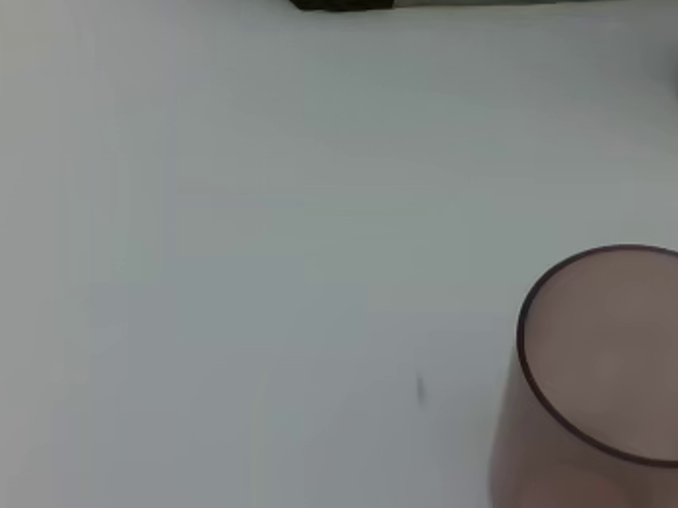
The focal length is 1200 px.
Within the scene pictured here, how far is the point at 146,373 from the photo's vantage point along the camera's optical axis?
16.29 inches

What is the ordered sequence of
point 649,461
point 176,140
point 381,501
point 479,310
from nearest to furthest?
point 649,461, point 381,501, point 479,310, point 176,140

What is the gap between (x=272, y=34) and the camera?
1.737 ft

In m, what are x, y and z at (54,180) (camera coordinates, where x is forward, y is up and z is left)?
(0.469, 0.029, 0.112)

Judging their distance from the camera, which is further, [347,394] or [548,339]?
[347,394]

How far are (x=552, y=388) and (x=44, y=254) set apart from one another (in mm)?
195

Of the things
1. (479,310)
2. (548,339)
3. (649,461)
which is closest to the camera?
(649,461)

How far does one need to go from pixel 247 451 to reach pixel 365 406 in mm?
43

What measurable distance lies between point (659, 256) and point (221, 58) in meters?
0.245

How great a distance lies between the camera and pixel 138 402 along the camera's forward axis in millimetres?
406

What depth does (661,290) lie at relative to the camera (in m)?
0.343

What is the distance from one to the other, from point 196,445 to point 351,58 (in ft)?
0.661

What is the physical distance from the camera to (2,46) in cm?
51.8

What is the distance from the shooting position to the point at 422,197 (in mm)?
470

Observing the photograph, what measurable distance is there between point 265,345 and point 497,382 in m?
0.082

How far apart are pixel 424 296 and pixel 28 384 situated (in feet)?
0.473

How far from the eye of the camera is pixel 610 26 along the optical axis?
0.540 metres

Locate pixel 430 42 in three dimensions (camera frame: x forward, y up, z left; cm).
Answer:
(52.9, 9.3, -4.0)

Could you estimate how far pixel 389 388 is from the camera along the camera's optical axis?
41.4 centimetres

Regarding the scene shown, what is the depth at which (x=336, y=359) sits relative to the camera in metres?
0.420

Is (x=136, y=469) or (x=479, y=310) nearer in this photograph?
(x=136, y=469)

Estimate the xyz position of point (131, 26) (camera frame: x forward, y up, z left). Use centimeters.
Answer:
(52.9, 10.1, 9.2)

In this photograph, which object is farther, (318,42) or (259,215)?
(318,42)
